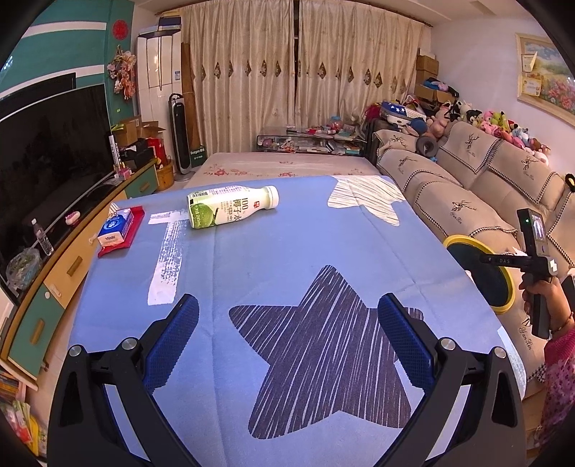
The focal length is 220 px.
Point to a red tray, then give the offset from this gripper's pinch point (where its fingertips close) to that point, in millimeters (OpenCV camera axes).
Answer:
(133,230), offset (-275, -47, 200)

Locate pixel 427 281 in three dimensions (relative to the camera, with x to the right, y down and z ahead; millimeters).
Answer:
(208, 65, 270)

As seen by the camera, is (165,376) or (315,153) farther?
(315,153)

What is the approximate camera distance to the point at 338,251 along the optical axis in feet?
1.038

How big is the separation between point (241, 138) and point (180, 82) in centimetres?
111.0

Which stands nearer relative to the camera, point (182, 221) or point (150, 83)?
point (182, 221)

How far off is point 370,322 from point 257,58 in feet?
9.552

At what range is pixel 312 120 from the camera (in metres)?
2.631

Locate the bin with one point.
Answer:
(501,304)

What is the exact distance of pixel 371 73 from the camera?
2062 mm

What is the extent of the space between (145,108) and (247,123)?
1.311 meters

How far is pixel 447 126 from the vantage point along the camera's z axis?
5.352 feet

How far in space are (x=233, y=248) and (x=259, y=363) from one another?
6.75 inches

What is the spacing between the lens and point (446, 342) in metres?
0.061

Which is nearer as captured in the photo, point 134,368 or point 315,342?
point 134,368

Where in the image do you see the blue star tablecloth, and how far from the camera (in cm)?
[272, 252], 31.1 cm

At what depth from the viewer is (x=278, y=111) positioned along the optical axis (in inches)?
100.21

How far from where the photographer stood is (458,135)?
57.66 inches

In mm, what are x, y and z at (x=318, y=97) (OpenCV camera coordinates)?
(425, -1798, 2436)

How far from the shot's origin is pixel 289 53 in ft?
6.582

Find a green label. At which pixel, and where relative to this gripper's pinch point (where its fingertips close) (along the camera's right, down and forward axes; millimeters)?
(230,211), offset (-86, -75, 208)
